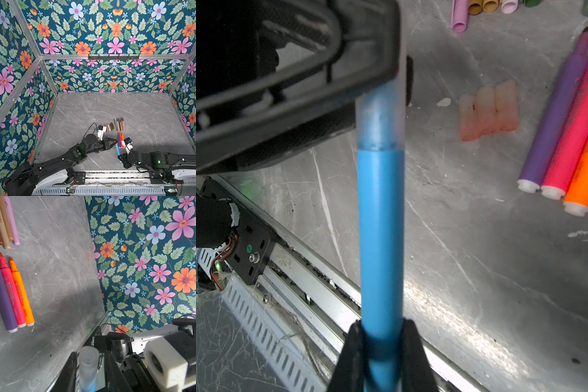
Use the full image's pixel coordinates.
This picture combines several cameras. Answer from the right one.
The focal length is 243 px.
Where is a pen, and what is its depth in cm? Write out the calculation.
Location: (381, 230)
Opposite edges: (359, 237), (403, 238)
Apparent span = √((403 - 359)² + (238 - 237)²) = 44 px
Physical span ≈ 1.4 cm
Distance from the camera = focal length · physical span / apparent span = 243 · 1.4 / 44 = 7.7 cm
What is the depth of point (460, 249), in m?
0.21
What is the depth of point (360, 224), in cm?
7.7
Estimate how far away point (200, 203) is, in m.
0.31
